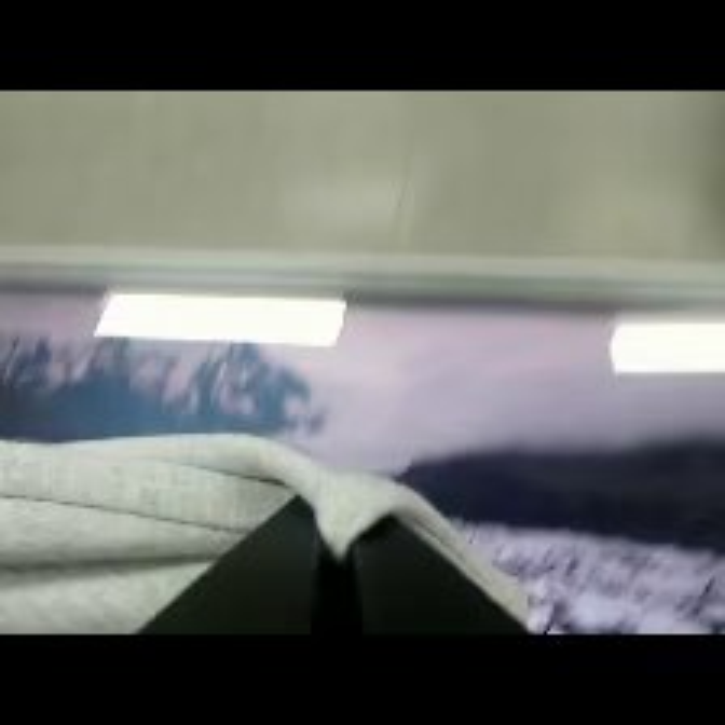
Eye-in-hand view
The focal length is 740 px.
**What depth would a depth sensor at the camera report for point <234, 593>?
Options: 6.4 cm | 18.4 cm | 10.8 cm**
10.8 cm

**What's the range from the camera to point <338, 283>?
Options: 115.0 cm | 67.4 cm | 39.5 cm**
67.4 cm

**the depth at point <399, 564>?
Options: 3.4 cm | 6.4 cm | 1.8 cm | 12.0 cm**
12.0 cm

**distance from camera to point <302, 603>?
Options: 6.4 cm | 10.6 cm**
10.6 cm

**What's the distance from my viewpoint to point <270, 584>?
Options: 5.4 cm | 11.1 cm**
11.1 cm

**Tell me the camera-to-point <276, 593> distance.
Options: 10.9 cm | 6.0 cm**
10.9 cm

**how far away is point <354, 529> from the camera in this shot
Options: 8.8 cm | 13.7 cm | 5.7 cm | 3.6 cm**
13.7 cm

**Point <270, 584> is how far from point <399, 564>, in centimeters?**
2.2 cm

